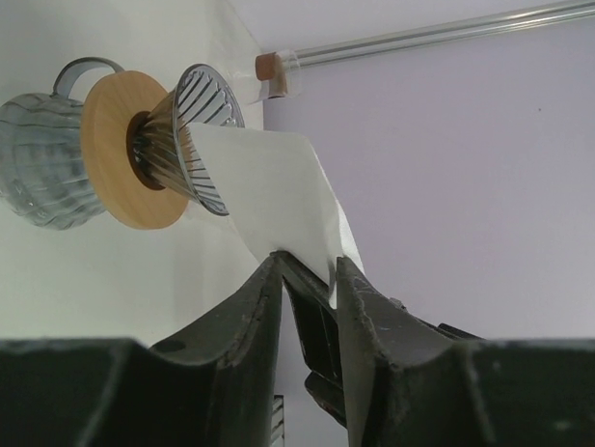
How much more must the gripper move forward for its fingers to be level with the dripper located at x=163, y=145?
A: 6.9 cm
B: 43.3 cm
C: 23.5 cm
D: 12.7 cm
Answer:
D
How much more must the gripper move forward for its fingers to be level with the coffee filter located at x=279, y=190?
A: 5.0 cm
B: 22.4 cm
C: 2.4 cm
D: 10.6 cm
Answer:
C
how much do we shift the wrist sideways to center the fingers on the dripper located at x=163, y=145
A: 9.6 cm right
B: 9.6 cm left
Answer:
B
So is the coffee filter located at x=279, y=190 left of the fingers, or right of them?
A: right
B: left
Answer:
B
